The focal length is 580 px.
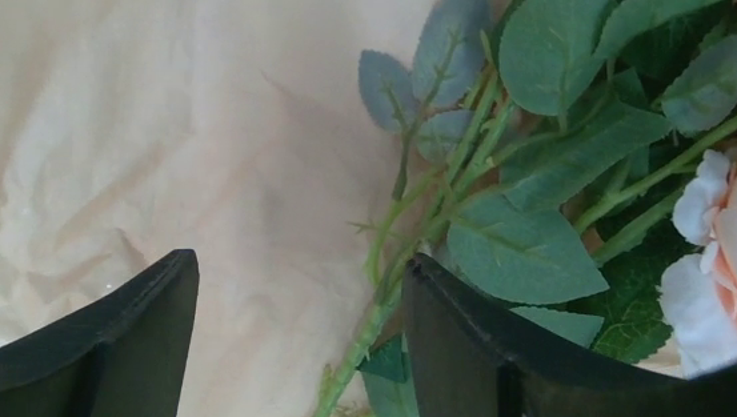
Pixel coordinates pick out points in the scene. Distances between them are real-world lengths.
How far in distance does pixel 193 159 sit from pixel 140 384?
0.127 m

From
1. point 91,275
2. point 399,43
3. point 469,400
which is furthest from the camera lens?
point 91,275

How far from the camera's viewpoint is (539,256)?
0.546ft

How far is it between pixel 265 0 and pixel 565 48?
0.330 ft

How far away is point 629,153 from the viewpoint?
6.15 inches

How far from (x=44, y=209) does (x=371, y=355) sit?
0.132 m

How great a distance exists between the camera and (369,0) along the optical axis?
0.622 ft

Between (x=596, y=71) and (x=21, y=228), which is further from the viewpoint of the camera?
(x=21, y=228)

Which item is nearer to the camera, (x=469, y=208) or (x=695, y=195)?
(x=695, y=195)

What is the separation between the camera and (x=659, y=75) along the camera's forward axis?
6.03 inches

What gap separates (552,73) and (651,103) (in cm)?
2.5

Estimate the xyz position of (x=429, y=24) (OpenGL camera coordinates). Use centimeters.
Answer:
(1.9, 6.0, -18.9)

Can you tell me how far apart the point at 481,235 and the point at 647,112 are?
53mm

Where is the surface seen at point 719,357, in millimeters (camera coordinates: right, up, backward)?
(78, -33, -137)

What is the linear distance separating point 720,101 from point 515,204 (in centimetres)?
5.4

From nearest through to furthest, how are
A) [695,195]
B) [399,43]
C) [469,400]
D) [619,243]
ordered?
[469,400]
[695,195]
[619,243]
[399,43]

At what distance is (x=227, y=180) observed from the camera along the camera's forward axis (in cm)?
21.0

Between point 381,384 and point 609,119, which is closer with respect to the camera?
point 609,119

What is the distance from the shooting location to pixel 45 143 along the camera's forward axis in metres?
0.193

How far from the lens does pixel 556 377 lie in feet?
0.238

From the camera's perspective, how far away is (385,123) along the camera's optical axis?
0.646 ft

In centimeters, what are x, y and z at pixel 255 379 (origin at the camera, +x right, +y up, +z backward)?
(-4.5, -6.7, -22.3)

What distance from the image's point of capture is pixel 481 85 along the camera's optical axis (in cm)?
18.6
